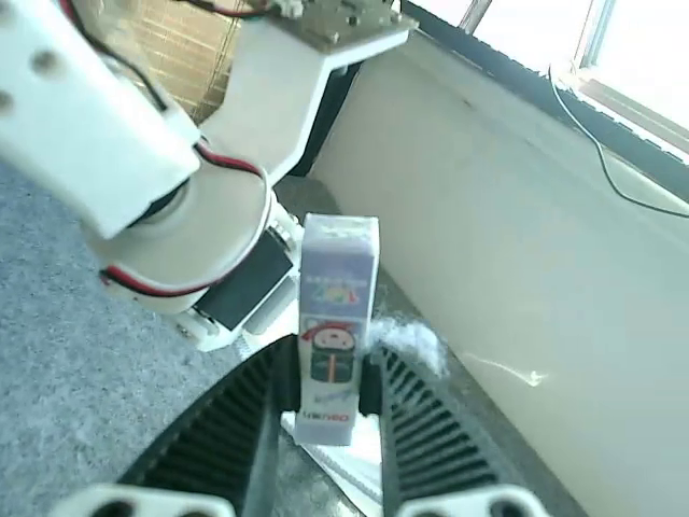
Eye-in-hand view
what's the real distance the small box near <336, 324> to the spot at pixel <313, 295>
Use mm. Looks like 10 mm.
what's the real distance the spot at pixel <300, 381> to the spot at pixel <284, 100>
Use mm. Looks like 79 mm.
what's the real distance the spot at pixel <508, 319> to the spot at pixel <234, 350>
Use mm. Looks like 292 mm.
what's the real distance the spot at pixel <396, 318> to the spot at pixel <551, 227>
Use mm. Looks like 199 mm.
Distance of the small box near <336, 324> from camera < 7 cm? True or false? false
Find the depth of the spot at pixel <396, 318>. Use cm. The depth is 57.5 cm.
